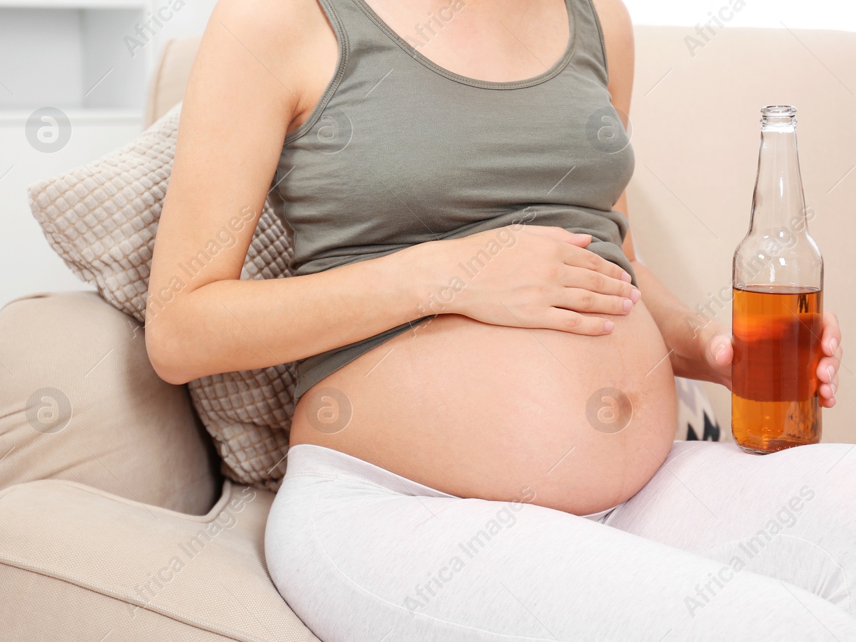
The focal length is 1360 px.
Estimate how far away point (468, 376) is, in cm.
96.0
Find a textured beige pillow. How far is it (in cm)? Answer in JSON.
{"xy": [120, 275], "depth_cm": 111.8}
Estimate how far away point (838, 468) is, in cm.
89.7
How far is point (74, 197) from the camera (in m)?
1.093
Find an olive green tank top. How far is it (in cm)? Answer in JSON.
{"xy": [446, 146], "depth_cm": 99.8}
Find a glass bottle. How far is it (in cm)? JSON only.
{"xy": [777, 301], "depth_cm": 94.2}
